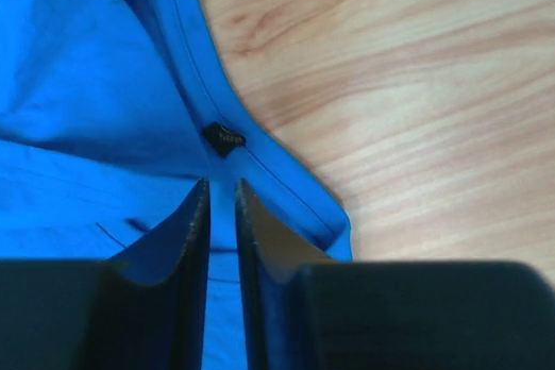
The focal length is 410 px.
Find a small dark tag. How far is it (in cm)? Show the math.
Position in the image: (222, 139)
Opposite edges: (213, 123), (233, 148)
Apparent size = √((233 − 213)² + (148 − 123)²) = 32 px
Physical size ≈ 1.5 cm
Distance = focal length × physical size ÷ apparent size = 410 × 1.5 ÷ 32 = 19.2 cm
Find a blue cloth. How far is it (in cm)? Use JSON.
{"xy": [59, 83], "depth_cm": 20.3}
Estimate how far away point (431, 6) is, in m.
0.17
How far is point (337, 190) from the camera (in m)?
0.20
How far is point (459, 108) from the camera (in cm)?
18.0
